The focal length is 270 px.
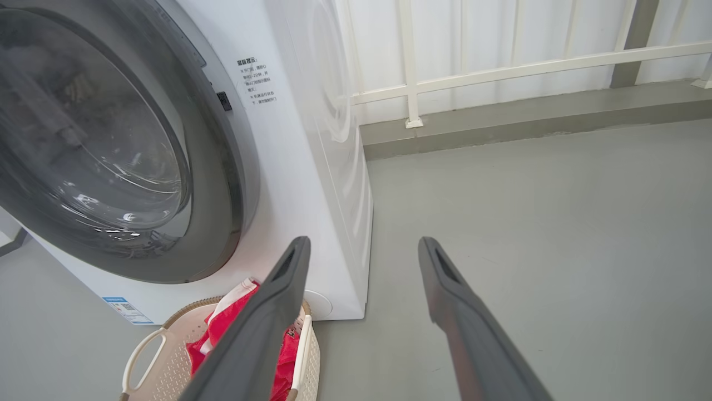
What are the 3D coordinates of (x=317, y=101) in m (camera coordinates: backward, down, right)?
(-0.402, -0.149, -0.054)

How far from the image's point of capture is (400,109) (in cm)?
124.5

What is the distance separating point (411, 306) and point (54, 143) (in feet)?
2.384

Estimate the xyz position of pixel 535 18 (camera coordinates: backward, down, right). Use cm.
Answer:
(-102.7, -72.1, 71.6)

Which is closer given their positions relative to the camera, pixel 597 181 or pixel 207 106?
pixel 207 106

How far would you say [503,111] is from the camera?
1158mm

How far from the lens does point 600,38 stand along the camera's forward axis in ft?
3.444

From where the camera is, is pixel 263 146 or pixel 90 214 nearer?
pixel 263 146

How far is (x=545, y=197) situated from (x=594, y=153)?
1.042 ft

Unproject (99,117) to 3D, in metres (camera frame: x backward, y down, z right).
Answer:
(-0.398, -0.128, -0.386)

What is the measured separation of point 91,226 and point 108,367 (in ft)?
1.411

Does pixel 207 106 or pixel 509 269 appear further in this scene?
pixel 509 269

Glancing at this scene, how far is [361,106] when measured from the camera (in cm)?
125.1

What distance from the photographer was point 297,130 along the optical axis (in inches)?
13.28

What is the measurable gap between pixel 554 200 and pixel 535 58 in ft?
2.356

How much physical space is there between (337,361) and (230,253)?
0.991 ft

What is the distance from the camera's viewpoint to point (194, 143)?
1.033 feet

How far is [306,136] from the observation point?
344mm

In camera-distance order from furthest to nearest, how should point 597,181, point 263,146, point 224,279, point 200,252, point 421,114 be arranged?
point 421,114
point 597,181
point 224,279
point 200,252
point 263,146

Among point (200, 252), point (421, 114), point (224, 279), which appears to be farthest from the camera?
point (421, 114)

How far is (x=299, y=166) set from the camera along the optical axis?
0.367 metres

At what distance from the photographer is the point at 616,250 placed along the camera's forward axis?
0.581 metres

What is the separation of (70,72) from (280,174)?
0.308m
